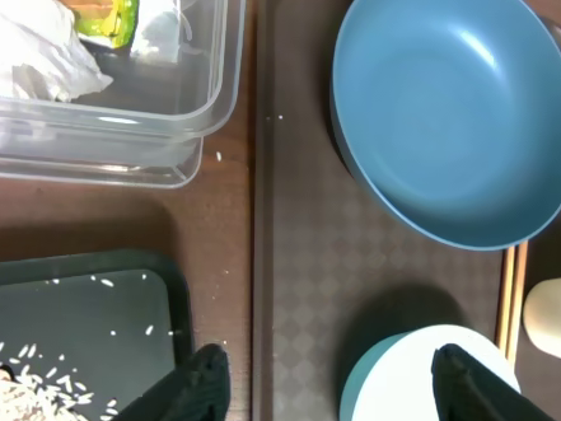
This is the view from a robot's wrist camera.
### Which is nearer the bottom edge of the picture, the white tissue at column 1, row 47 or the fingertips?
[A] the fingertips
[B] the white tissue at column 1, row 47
[A] the fingertips

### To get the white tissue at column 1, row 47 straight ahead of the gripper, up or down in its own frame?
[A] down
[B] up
[B] up

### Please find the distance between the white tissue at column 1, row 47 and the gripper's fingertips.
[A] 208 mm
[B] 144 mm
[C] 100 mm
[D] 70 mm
[A] 208 mm

